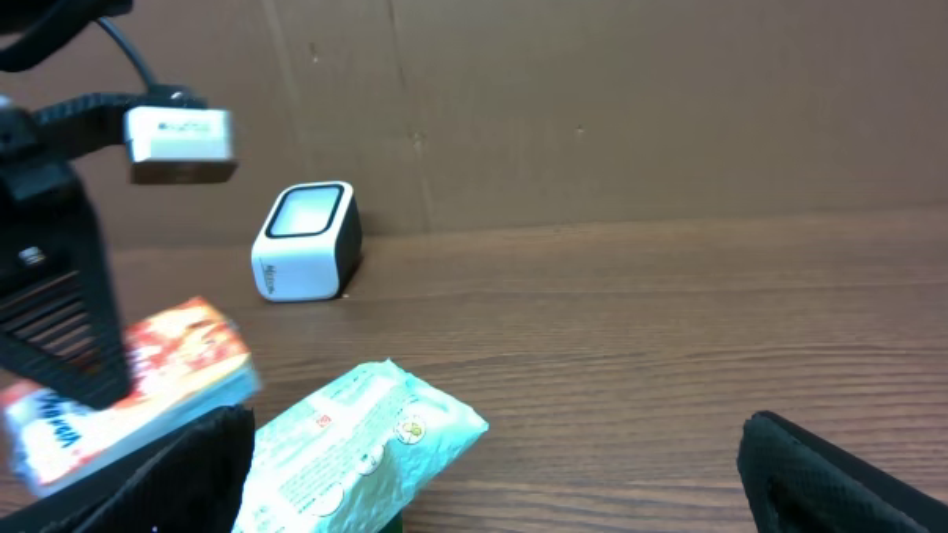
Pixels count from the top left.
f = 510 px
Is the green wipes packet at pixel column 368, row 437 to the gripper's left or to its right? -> left
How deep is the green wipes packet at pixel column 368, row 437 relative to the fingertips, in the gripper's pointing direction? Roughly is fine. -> approximately 76 mm
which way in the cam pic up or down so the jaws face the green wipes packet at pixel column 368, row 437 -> down
